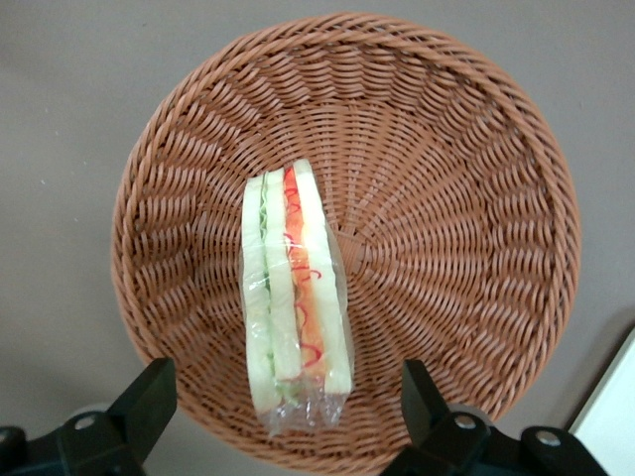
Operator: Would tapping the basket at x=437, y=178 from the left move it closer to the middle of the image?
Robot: No
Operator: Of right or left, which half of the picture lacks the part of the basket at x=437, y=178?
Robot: Left
